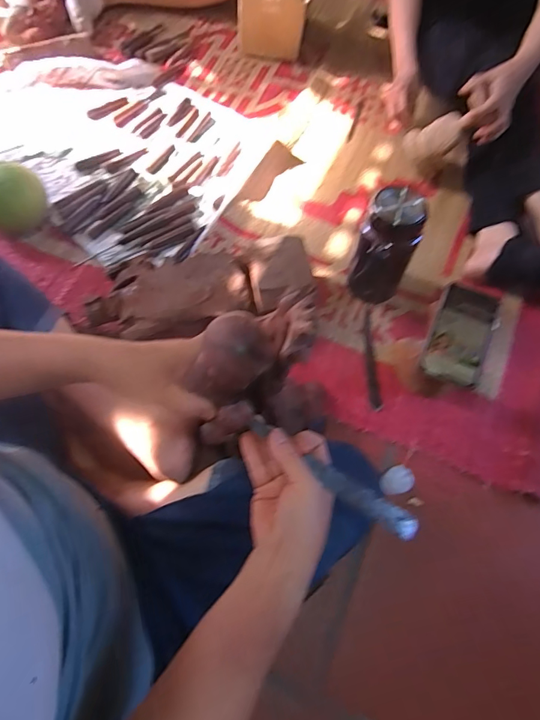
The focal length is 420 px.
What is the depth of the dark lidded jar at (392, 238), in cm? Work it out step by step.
Edges: (408, 186), (366, 304)
Physical span ~ 21.2 cm
Span in the image = sqrt((408 - 366)**2 + (304 - 186)**2) = 125 px
Depth = focal length * physical span / span in the image = 420 * 21.2 / 125 = 71.2 cm
